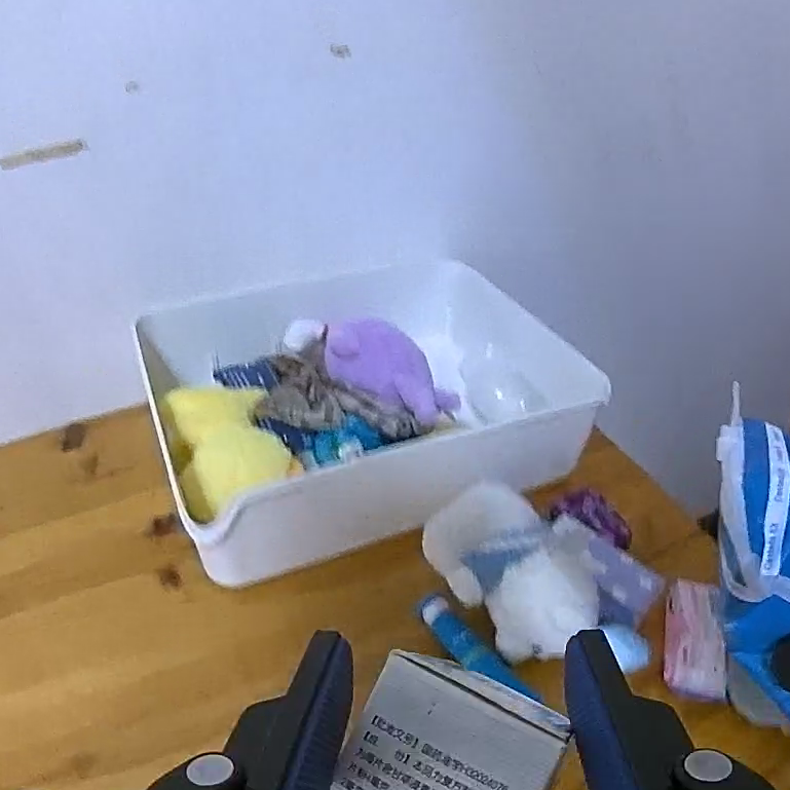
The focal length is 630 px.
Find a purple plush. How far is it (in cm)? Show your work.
Location: (369, 353)
Endpoints: (377, 398), (409, 337)
Apparent size = √((409 - 377)² + (398 - 337)²) = 69 px
Actual size ≈ 5.2 cm
Depth = focal length × actual size / apparent size = 630 × 5.2 / 69 = 47.5 cm
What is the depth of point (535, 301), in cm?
66.0
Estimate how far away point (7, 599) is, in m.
0.336
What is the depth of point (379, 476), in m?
0.374
